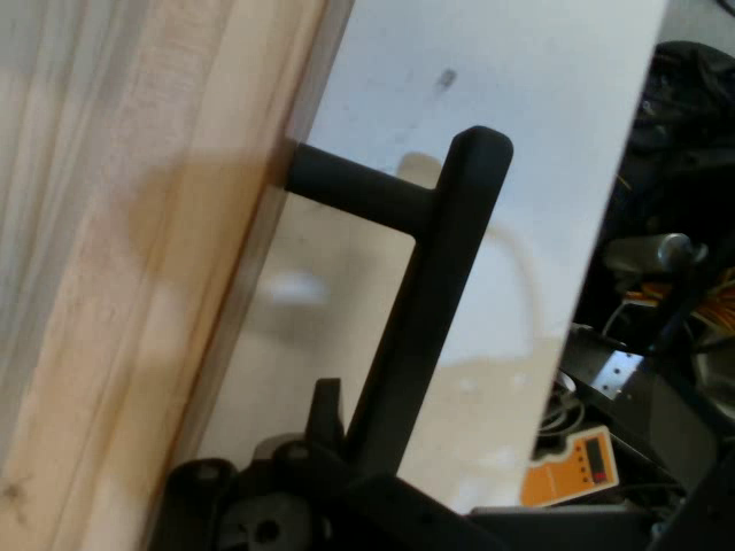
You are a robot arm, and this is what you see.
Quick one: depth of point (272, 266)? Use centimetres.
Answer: 24.7
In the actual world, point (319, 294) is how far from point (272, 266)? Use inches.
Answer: 0.8
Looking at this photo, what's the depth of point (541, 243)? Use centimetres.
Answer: 25.9
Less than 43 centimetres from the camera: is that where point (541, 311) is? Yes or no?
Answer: Yes.
